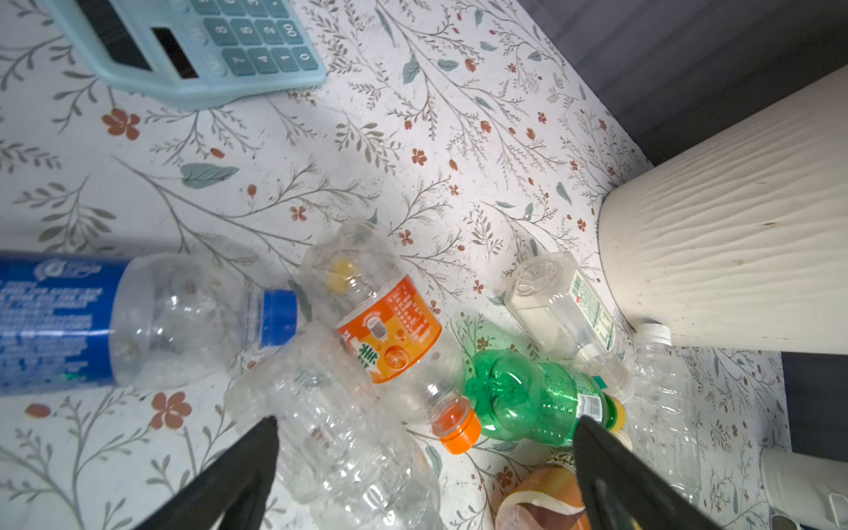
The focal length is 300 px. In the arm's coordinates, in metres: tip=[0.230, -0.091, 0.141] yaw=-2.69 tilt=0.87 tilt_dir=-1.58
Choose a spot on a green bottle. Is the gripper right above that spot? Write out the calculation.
Green bottle: at (528, 395)
Where the gripper would land: (355, 407)
Gap right in the image ≈ 0.122 m
Gap up in the image ≈ 0.000 m
Image right, in the arm's axes = (cos(yaw), sin(yaw)) = (cos(-2.69), sin(-2.69)) = (-0.900, -0.436)
Image up, in the arm's axes = (-sin(yaw), cos(yaw)) = (0.436, -0.900)
Move = gap right * image right + gap up * image up = 0.122 * (-0.900, -0.436) + 0.000 * (0.436, -0.900) = (-0.110, -0.053) m
Target = tip + move = (0.230, -0.091) + (-0.110, -0.053) = (0.120, -0.144) m
Distance to move = sqrt((-0.110)^2 + (-0.053)^2) = 0.122 m
Lined up (within 0.02 m)? 0.122 >= 0.02, so no
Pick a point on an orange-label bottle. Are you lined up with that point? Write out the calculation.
Orange-label bottle: at (390, 330)
Where the gripper would land: (355, 407)
Gap right in the image ≈ 0.018 m
Gap up in the image ≈ 0.037 m
Image right, in the arm's axes = (cos(yaw), sin(yaw)) = (cos(-2.69), sin(-2.69)) = (-0.900, -0.436)
Image up, in the arm's axes = (-sin(yaw), cos(yaw)) = (0.436, -0.900)
Move = gap right * image right + gap up * image up = 0.018 * (-0.900, -0.436) + 0.037 * (0.436, -0.900) = (0.000, -0.041) m
Target = tip + move = (0.230, -0.091) + (0.000, -0.041) = (0.230, -0.132) m
Distance to move = sqrt(0.000^2 + (-0.041)^2) = 0.041 m
Lined up (within 0.02 m)? 0.041 >= 0.02, so no
